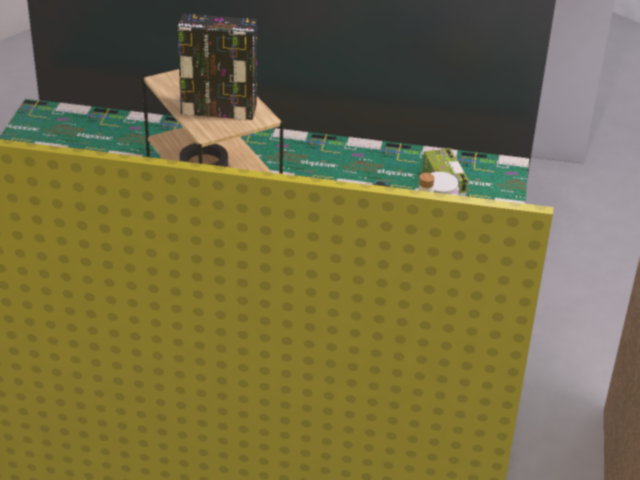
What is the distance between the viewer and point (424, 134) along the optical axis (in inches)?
130.28

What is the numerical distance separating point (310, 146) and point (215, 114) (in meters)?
0.535

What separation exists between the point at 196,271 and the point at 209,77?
0.485 m

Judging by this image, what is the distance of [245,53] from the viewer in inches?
101.74

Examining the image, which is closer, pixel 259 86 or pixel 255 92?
pixel 255 92

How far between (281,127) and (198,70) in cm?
21.0

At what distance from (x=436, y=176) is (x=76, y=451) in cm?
97.7

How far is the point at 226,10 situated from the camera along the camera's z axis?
10.460ft

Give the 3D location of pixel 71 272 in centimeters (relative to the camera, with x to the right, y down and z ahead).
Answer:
(-46.4, 6.1, 239.3)

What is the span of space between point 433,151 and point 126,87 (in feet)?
2.852

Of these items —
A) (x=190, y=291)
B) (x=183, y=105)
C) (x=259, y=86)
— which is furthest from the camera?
(x=259, y=86)

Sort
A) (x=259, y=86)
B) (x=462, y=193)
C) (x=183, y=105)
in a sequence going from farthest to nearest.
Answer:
1. (x=259, y=86)
2. (x=462, y=193)
3. (x=183, y=105)

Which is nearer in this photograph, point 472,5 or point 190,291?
point 190,291

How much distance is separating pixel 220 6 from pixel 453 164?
0.714 metres

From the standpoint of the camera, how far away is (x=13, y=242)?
2.372 metres

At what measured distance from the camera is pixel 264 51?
10.632 feet

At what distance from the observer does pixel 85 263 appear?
7.788 feet

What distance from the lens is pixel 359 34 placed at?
3.166 m

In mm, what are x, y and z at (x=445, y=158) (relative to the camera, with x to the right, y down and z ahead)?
(296, -192, 3022)

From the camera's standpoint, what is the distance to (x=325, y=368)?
2.432 metres

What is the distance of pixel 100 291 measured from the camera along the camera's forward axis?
2.410m

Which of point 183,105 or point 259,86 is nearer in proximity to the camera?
point 183,105

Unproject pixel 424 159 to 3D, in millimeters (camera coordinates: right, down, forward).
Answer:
(249, -192, 3047)
